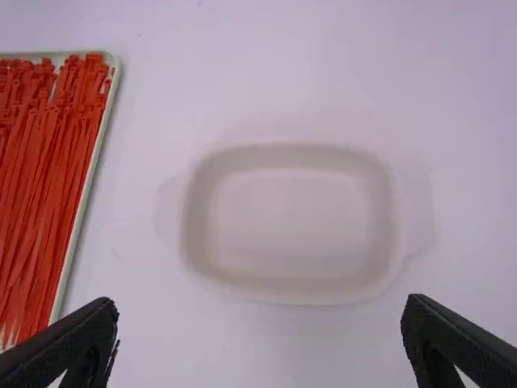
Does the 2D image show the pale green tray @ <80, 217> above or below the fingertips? In the 2D image, the pale green tray @ <80, 217> is above the fingertips.
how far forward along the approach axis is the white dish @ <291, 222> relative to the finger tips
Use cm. Still 19.8 cm.
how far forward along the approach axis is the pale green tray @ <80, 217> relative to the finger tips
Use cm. Still 22.1 cm.
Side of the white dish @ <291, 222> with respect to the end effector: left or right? My answer: right.
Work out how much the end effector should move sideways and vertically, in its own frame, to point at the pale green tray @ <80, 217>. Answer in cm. You'd move 19.2 cm to the left and 9.3 cm down.
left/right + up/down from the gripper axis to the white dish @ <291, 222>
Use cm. In the gripper's own frame, pointing the fingers straight at the white dish @ <291, 222> calls for a shift of 2.9 cm to the right and 8.4 cm down.
